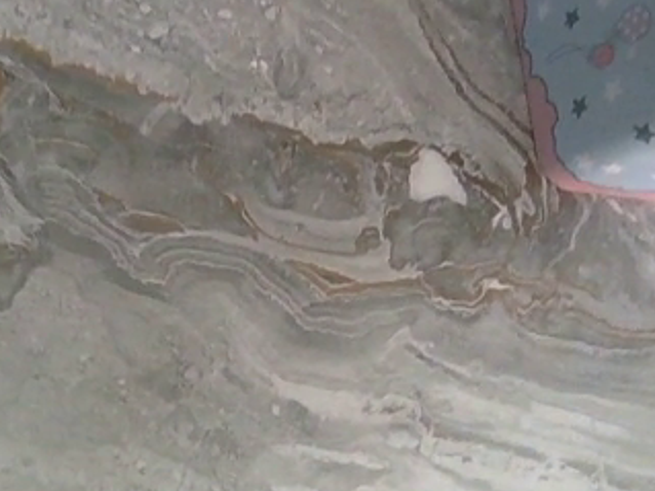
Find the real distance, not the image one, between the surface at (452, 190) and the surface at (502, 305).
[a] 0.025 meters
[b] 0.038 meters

[b] 0.038 meters

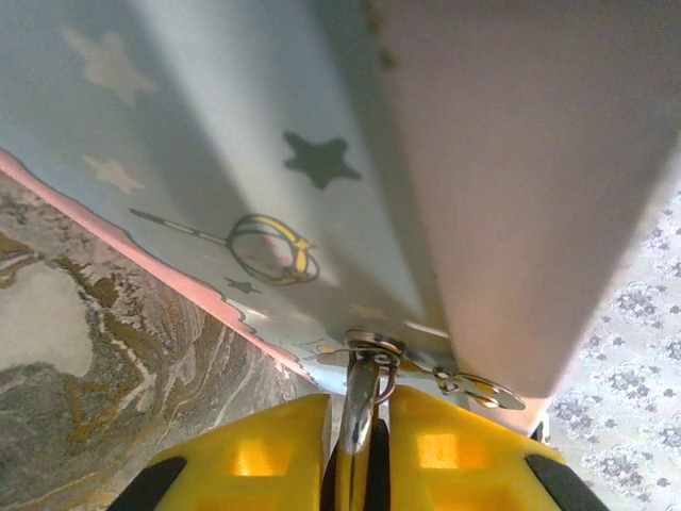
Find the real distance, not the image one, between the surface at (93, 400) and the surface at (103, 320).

0.015 meters

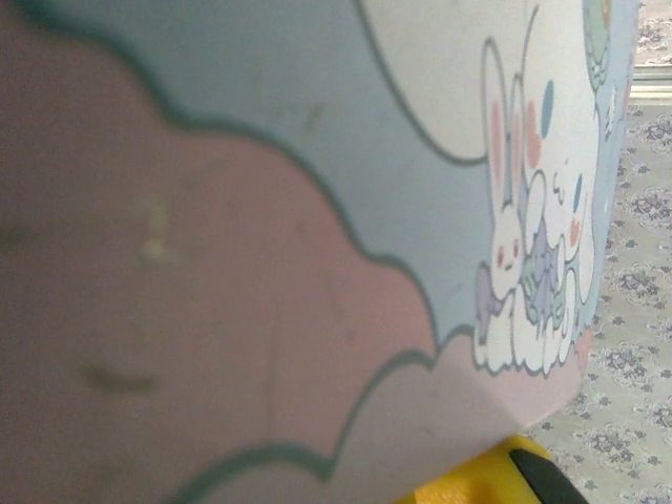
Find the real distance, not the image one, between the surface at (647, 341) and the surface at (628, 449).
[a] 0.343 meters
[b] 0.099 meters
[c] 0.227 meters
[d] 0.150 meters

[d] 0.150 meters

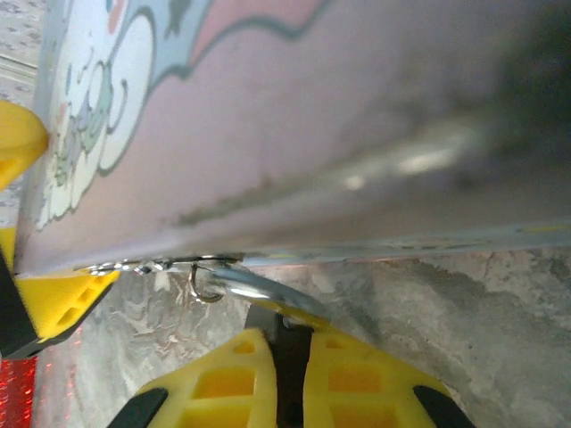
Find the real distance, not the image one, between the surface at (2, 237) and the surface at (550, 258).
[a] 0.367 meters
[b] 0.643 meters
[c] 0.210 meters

[c] 0.210 meters

